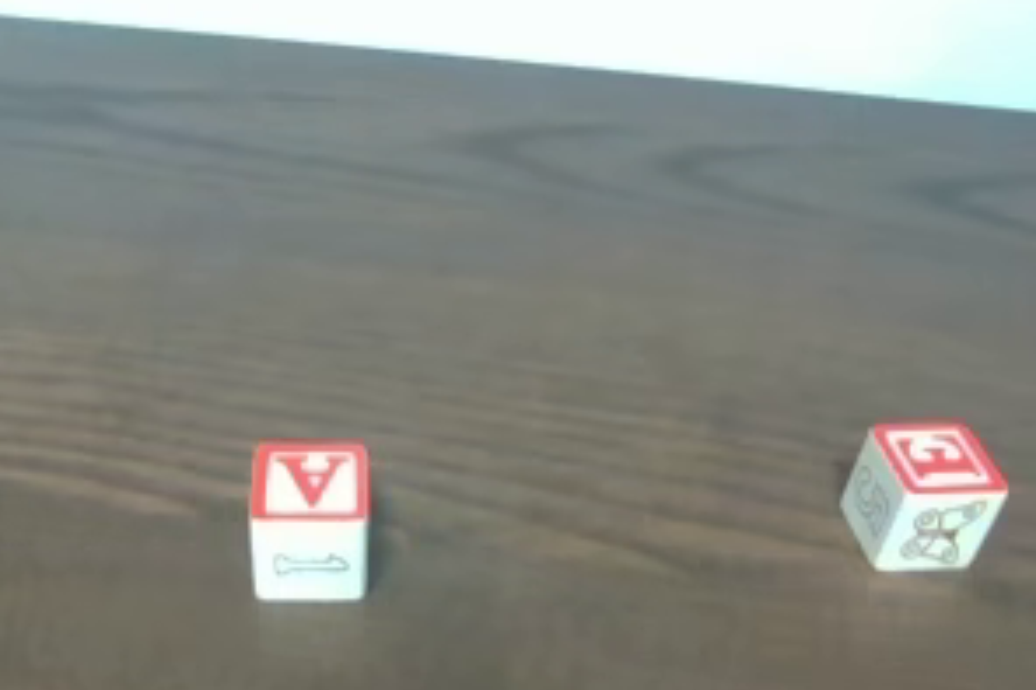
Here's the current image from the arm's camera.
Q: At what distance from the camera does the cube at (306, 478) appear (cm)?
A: I'd say 29.8 centimeters.
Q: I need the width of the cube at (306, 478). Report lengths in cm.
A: About 2.9 centimeters, judging by the image.
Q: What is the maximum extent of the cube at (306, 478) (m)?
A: I'd put the cube at (306, 478) at 0.042 meters.
